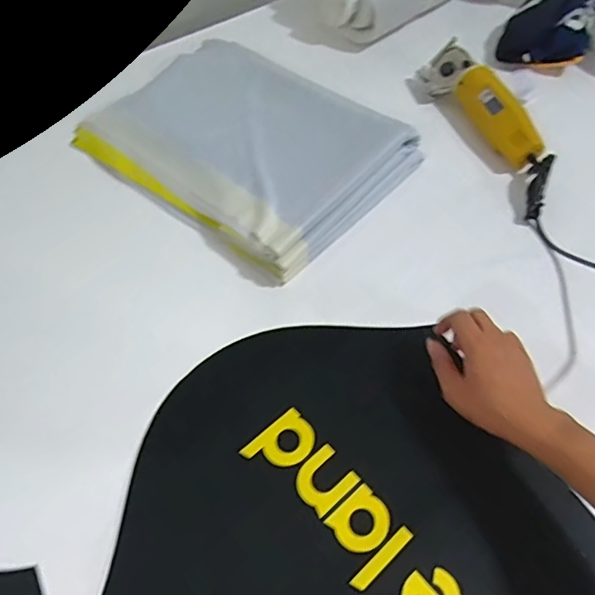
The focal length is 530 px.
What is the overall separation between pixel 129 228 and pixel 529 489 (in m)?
0.565

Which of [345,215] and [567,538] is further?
[345,215]

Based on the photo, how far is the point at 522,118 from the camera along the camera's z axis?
2.444 ft

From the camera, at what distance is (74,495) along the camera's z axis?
530mm

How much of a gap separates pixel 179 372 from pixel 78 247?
9.47 inches

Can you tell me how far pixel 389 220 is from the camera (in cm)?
72.4

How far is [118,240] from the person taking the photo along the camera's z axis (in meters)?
0.710

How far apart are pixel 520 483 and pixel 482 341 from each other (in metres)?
0.140

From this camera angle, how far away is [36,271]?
2.310 ft

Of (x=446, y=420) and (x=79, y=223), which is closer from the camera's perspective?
(x=446, y=420)

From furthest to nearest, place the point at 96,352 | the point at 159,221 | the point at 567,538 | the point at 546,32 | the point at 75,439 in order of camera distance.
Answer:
1. the point at 546,32
2. the point at 159,221
3. the point at 96,352
4. the point at 75,439
5. the point at 567,538

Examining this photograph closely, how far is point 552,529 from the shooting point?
19.27 inches

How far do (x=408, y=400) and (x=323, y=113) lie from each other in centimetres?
42.0

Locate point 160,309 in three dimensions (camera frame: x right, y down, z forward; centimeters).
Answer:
(-17.2, 1.5, 66.5)

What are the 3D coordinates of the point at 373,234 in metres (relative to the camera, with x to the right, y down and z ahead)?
(0.101, -0.084, 0.709)

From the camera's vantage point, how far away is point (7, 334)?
0.656 meters

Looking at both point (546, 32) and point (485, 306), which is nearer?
point (485, 306)

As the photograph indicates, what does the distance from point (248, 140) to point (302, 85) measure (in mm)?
138

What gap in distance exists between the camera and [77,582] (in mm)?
469

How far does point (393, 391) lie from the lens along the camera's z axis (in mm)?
555

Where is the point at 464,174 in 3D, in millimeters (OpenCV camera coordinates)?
(241, -178, 766)

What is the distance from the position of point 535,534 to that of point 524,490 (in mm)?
39

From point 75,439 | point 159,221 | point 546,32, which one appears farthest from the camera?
point 546,32
